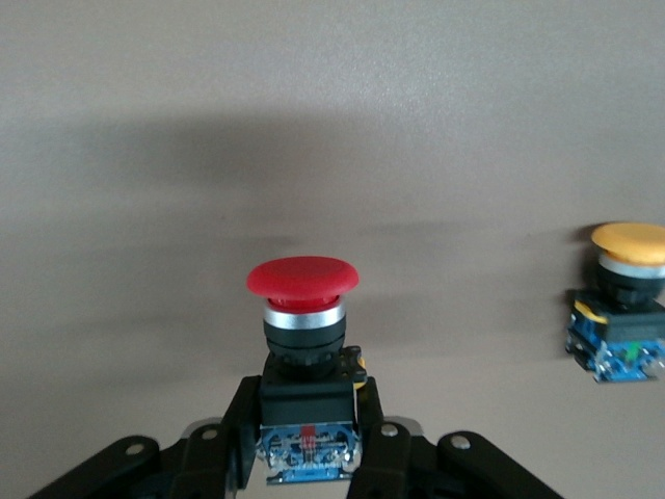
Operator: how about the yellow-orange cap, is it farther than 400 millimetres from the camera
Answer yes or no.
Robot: No.
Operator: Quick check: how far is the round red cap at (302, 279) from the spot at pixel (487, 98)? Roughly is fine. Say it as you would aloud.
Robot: One hundred twenty-three millimetres.
